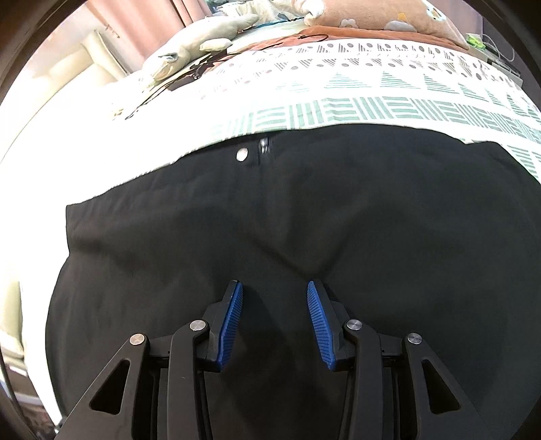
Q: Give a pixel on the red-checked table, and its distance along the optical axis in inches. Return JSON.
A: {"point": null, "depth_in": null}
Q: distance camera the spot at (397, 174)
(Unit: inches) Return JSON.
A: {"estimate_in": 5.2}
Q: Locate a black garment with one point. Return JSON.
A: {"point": [271, 237]}
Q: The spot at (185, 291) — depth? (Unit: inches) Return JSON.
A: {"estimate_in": 4.6}
